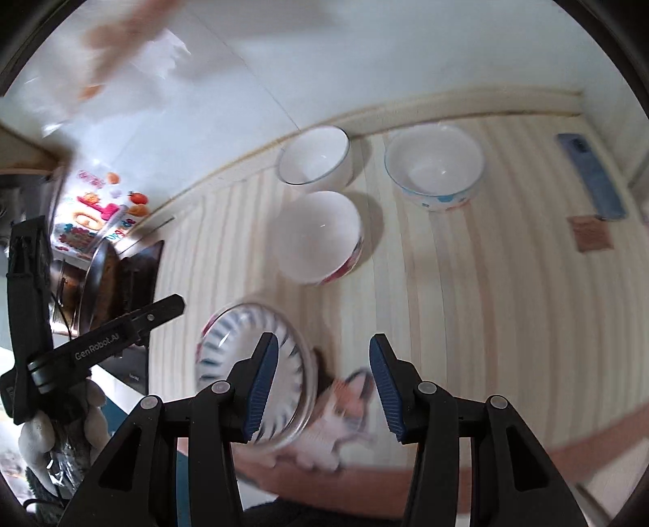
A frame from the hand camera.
Given 14 cm, is the blue-striped bowl seen at (230, 346) nearer the camera than that? Return a boolean.
false
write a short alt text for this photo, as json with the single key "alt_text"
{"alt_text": "wrist-camera view of black gripper jaws over a striped tabletop with white bowls and a stack of dishes"}
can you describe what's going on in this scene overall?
a black gripper with blue pads on its jaws is held over a table with a striped covering and a cartoon animal print. three white bowls, a stack of dishes and a couple of small flat items sit on it. off to the left there's a second black tool with a gloved hand by it, and some cookware behind.
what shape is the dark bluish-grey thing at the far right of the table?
it's a long, thin rectangle.
Next, the distance between the striped cloth-covered table seen at (506, 304) and the surface at (296, 206). Answer in a sentence.
The surface at (296, 206) lies at a distance from the striped cloth-covered table seen at (506, 304) of about 28.9 cm.
